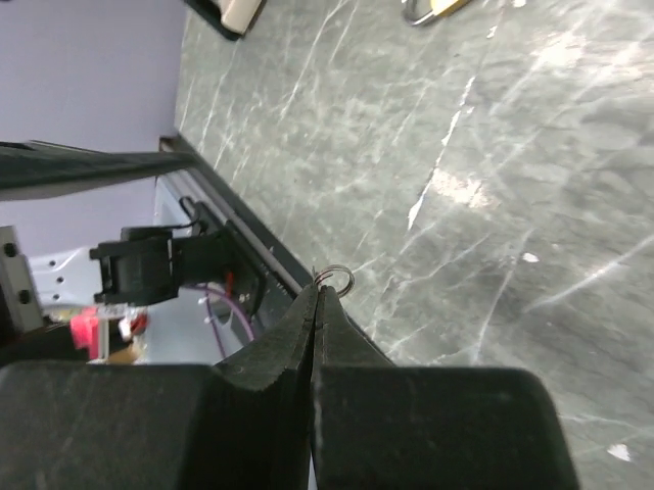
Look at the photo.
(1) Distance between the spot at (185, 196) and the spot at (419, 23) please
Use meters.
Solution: 0.466 meters
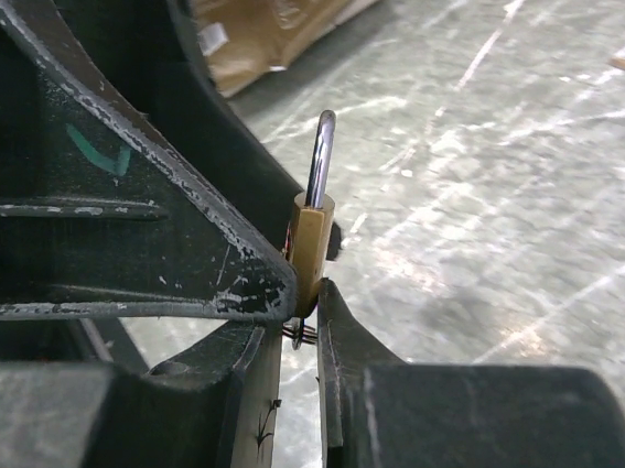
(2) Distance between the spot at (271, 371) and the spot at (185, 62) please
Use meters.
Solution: 0.114 meters
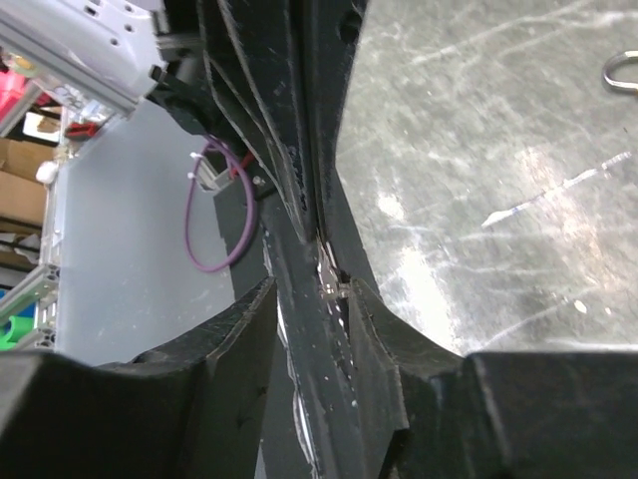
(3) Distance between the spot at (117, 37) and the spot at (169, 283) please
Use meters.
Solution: 0.287 meters
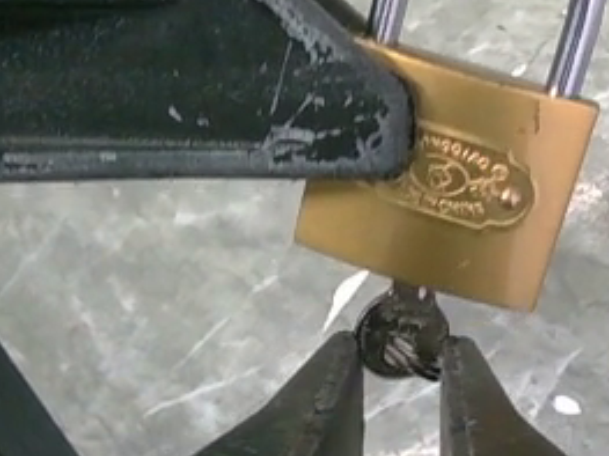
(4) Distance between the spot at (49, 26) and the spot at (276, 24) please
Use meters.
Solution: 0.030 meters
